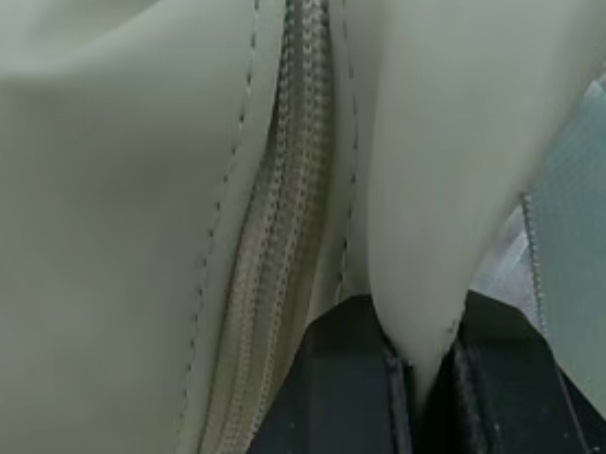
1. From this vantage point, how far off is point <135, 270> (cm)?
10.7 cm
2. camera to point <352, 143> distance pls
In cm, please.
9.5 cm
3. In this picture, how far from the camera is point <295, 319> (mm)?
105 mm
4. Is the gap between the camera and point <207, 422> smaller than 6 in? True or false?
true
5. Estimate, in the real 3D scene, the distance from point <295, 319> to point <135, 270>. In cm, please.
2.0 cm
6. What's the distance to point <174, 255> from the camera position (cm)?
10.6 cm
